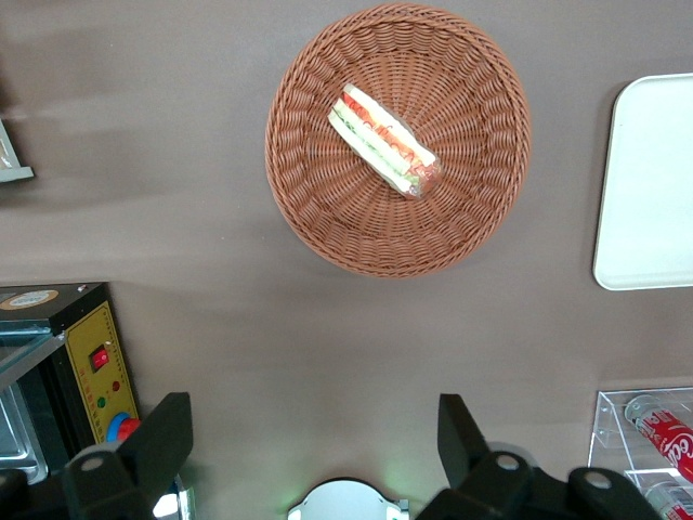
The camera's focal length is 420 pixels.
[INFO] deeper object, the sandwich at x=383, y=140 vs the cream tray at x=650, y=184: the cream tray
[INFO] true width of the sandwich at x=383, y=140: 51 mm
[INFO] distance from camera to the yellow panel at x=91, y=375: 523 mm
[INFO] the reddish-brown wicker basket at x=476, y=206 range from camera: 510 mm
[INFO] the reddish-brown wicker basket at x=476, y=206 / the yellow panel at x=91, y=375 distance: 522 mm
